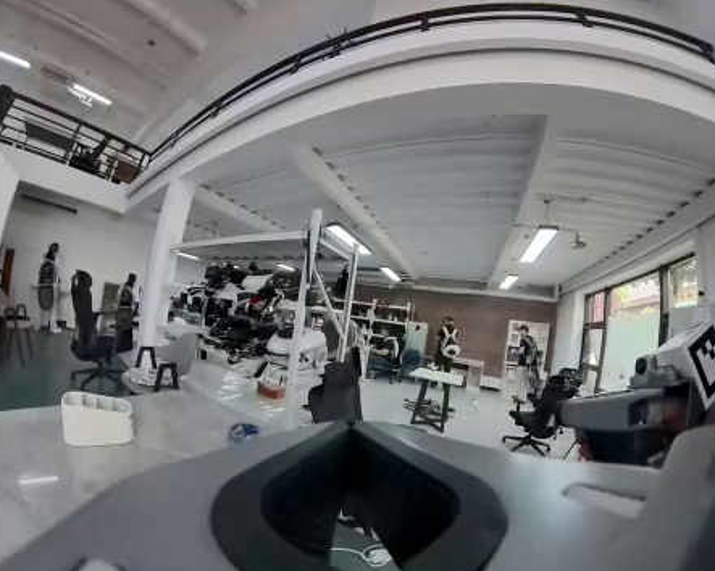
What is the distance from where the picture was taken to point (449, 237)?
12.954 ft

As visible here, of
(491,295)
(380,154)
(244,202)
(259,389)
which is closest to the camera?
(259,389)

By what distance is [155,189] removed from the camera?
2.679 metres

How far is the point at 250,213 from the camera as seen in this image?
3.971m

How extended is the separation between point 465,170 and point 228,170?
236.3 centimetres

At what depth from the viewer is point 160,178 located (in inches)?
105.66

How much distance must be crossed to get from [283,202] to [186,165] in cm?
150.3

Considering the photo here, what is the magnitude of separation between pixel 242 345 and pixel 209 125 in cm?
224.2

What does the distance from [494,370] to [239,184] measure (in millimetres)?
6046

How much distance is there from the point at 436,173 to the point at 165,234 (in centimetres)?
301.9

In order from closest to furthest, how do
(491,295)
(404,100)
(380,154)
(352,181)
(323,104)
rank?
(404,100) → (323,104) → (380,154) → (352,181) → (491,295)

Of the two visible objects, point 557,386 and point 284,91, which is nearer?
point 284,91

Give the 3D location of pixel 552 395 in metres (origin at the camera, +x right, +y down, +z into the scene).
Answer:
(2.329, 1.265, 2.280)

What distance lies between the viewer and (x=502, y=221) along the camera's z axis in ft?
10.012

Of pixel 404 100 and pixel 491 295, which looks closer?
pixel 404 100

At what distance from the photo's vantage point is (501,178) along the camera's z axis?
2177 millimetres

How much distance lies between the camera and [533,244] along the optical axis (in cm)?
258.8

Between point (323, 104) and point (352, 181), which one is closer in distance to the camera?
point (323, 104)

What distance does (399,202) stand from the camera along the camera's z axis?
10.237 ft

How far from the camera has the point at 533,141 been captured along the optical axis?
1574mm

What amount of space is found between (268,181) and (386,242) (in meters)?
2.205

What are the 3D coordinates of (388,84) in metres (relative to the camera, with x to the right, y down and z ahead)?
(0.195, -1.244, 1.282)

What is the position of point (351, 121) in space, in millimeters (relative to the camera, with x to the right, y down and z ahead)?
(-37, -1119, 1507)
